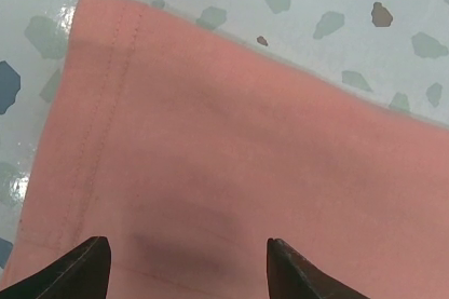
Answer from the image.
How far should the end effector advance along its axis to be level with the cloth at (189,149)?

5.1 centimetres.

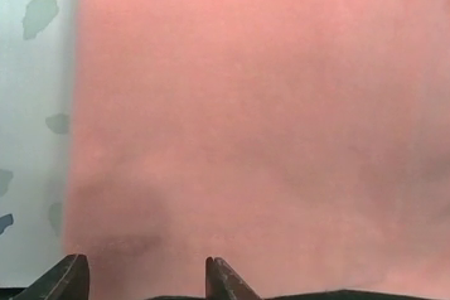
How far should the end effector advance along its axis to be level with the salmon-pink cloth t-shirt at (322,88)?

5.4 centimetres.

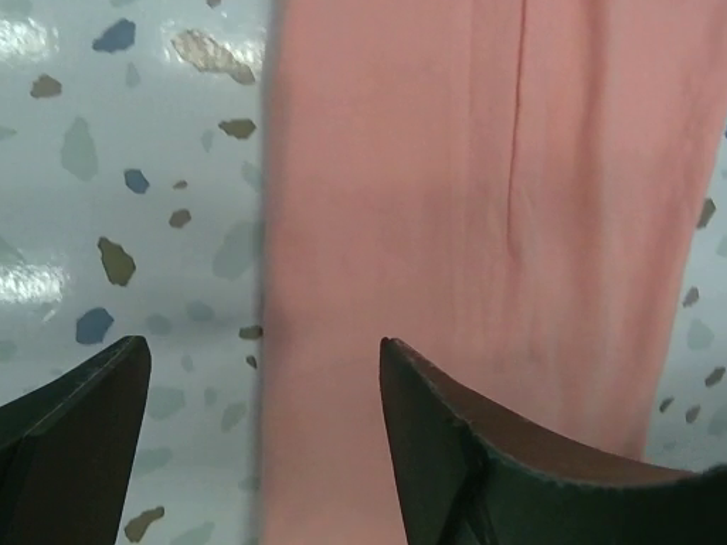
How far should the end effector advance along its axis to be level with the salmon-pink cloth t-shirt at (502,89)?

11.5 centimetres.

